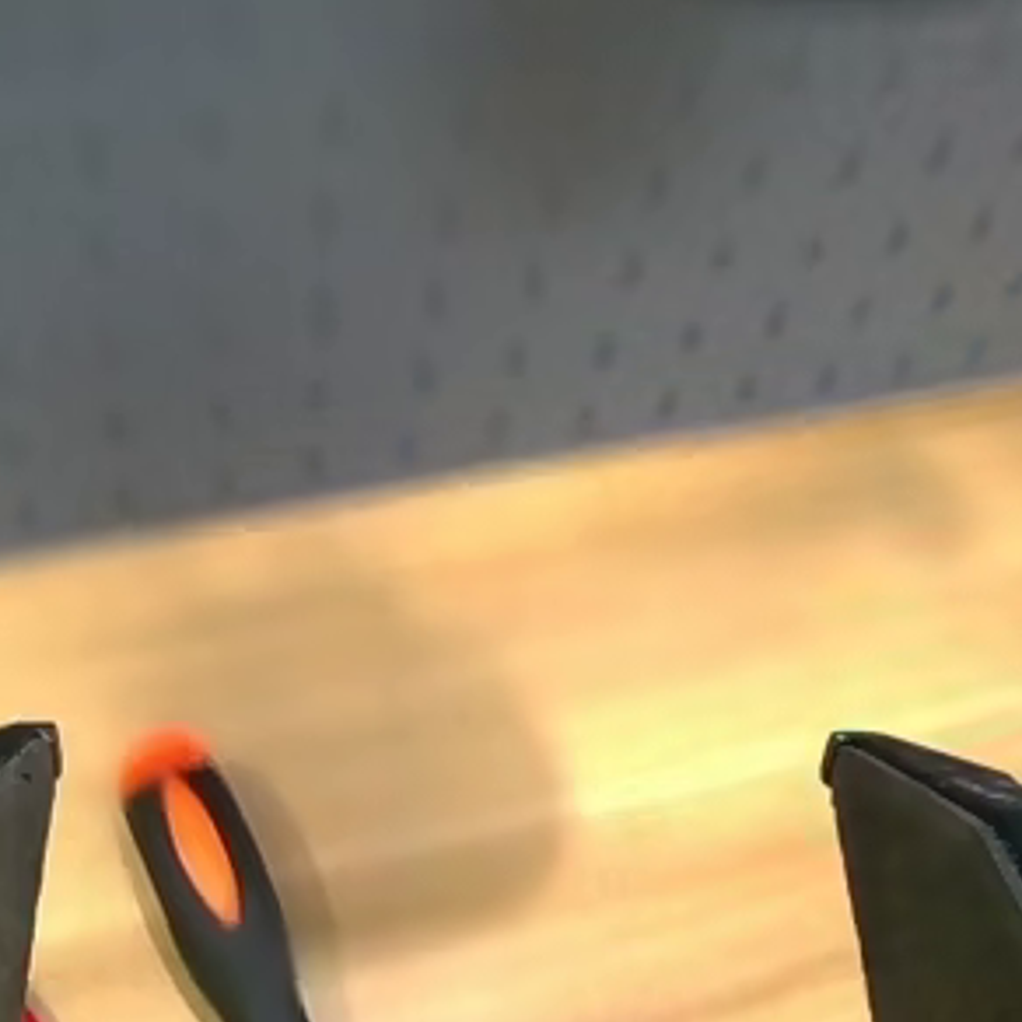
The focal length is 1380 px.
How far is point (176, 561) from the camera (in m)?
0.347
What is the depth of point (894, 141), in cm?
30.8
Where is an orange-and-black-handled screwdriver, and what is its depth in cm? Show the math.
Location: (197, 848)
Endpoints: (204, 1001), (295, 965)
Span in pixels = √((295 - 204)² + (1001 - 965)²) = 98 px
Real span ≈ 2.0 cm
Depth = focal length × real span / span in pixels = 1380 × 2.0 / 98 = 28.2 cm
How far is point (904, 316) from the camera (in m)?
0.360
